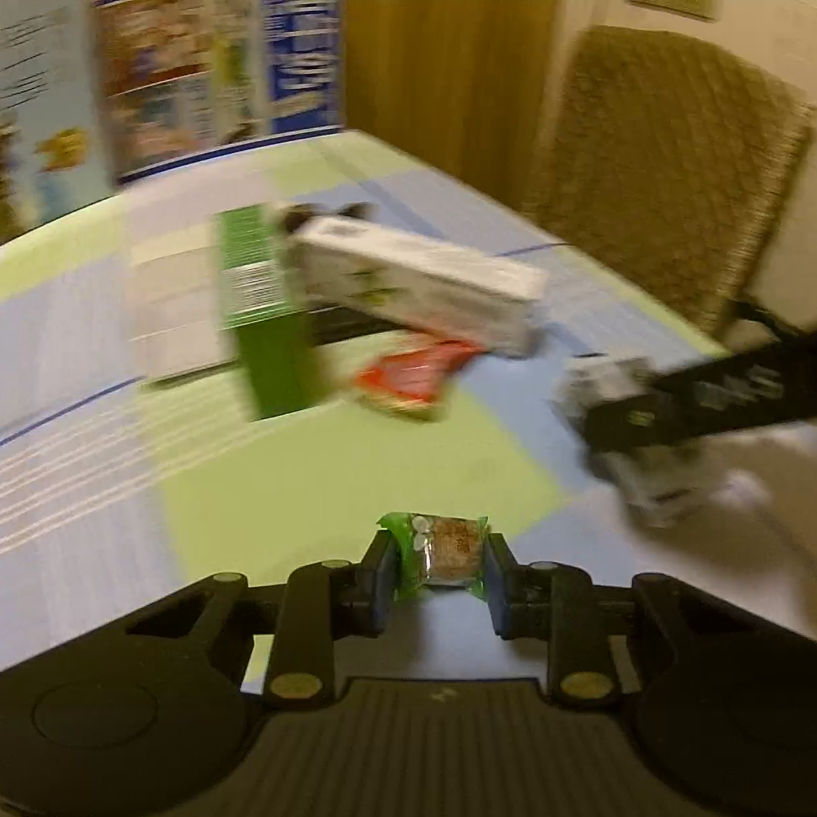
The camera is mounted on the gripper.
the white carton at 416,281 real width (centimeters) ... 4.7
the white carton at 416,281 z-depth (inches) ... 9.4
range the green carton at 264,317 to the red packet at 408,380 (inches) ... 2.8
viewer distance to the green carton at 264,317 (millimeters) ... 182
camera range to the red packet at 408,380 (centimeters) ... 22.2
